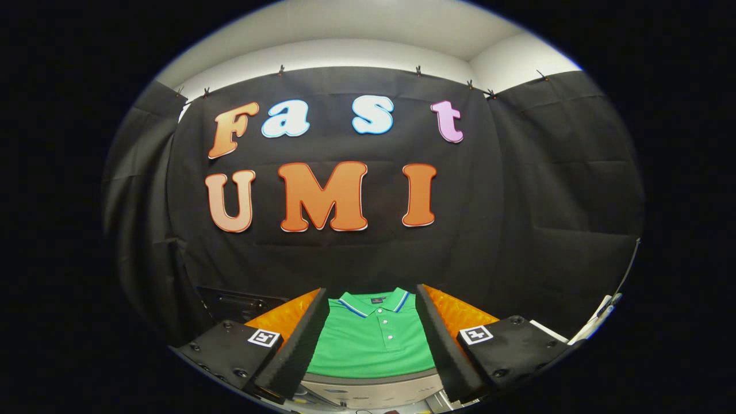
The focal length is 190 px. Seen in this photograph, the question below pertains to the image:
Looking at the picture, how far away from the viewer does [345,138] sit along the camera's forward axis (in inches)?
28.30

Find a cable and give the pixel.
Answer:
(636, 257)

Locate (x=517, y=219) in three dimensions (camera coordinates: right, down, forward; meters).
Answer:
(0.779, 0.029, 0.800)

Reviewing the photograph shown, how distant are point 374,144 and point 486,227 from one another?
0.73 meters

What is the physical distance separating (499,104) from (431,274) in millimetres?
1223

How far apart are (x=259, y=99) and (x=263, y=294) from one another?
3.572 feet

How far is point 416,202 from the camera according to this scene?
780mm

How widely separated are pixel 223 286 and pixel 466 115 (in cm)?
166.7

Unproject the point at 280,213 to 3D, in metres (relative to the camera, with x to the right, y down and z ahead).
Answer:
(-0.369, -0.005, 0.691)

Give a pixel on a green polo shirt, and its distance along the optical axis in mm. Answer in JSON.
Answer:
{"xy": [374, 336], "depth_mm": 282}

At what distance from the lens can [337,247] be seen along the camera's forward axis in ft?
2.43

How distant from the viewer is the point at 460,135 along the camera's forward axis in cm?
80.6

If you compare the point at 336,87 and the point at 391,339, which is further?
the point at 336,87

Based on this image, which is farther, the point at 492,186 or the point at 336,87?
the point at 492,186

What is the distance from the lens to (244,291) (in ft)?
2.26

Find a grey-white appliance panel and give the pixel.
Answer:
(368, 396)

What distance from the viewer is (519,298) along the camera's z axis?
29.24 inches

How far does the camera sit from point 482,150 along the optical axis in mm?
835

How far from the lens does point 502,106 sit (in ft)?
2.48
